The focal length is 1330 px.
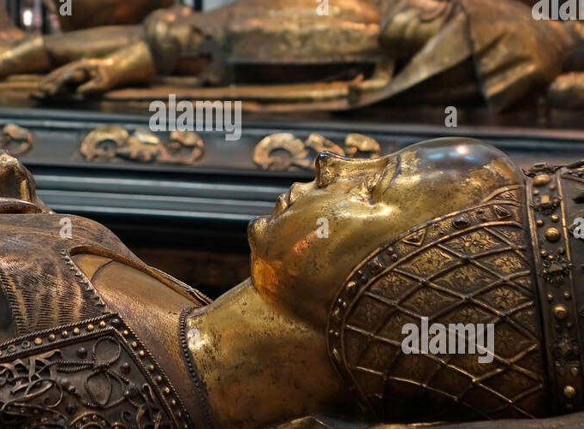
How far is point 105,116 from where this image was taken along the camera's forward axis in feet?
14.5

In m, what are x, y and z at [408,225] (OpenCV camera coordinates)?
(0.15, 0.01, 1.70)

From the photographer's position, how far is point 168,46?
4938 mm

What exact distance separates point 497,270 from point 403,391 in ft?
0.65

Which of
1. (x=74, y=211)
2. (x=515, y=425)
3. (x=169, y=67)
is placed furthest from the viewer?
(x=169, y=67)

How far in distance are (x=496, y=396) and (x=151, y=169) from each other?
2623 millimetres

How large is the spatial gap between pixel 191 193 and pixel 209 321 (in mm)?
2269

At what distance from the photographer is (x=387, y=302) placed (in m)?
1.68

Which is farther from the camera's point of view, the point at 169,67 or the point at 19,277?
the point at 169,67

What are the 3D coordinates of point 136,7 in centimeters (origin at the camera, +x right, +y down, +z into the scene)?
(-63, -84, 536)

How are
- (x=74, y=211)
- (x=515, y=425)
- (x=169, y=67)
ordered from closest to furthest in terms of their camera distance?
1. (x=515, y=425)
2. (x=74, y=211)
3. (x=169, y=67)

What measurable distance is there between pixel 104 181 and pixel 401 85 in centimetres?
113

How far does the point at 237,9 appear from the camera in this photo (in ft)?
16.2

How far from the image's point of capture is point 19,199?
2131mm

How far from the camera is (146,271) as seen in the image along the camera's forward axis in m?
2.00

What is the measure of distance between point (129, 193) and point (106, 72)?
925mm

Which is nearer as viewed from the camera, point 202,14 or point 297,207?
point 297,207

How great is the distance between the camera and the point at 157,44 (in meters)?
4.96

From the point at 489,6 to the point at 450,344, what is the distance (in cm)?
326

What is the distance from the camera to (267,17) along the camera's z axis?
486 centimetres

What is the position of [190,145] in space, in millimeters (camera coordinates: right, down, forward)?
(-324, -219, 4244)

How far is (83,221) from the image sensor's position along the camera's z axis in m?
2.00
